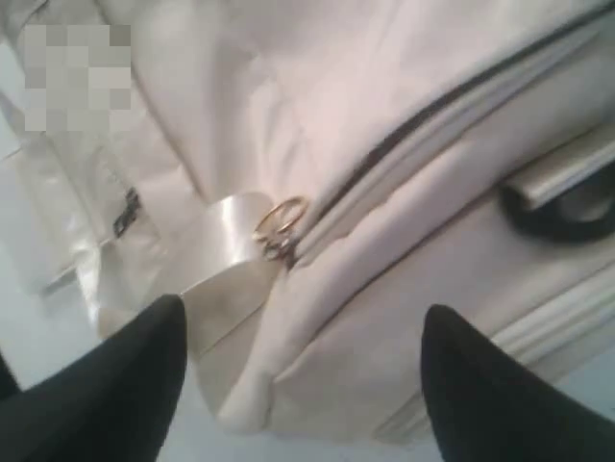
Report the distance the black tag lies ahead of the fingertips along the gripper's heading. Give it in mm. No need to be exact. ~191 mm
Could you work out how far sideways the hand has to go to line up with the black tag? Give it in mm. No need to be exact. 113 mm left
